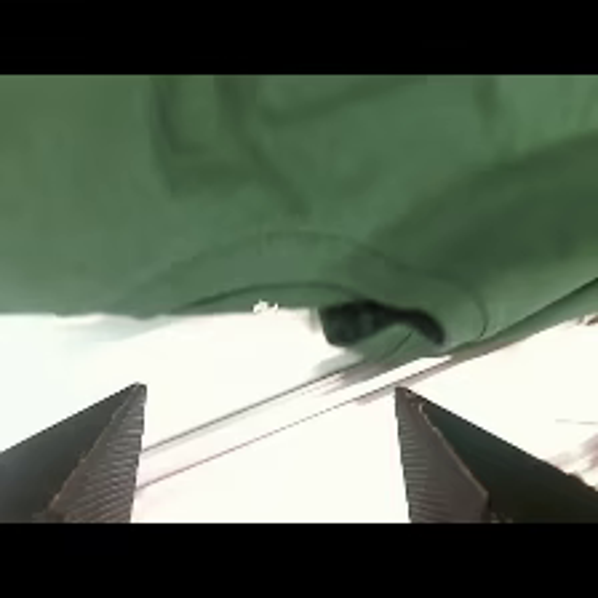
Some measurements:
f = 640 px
[request] depth check: point [524, 361] vs point [556, 252], which is farther
[reply] point [524, 361]
[request] Is point [217, 262] set back farther from the camera than point [425, 359]?
[reply] no
[request] camera to point [487, 156] distance pls
(Unit: centimeters)
[reply] 29.7
[request] the depth at point [335, 201] in centimeters?
[reply] 27.5
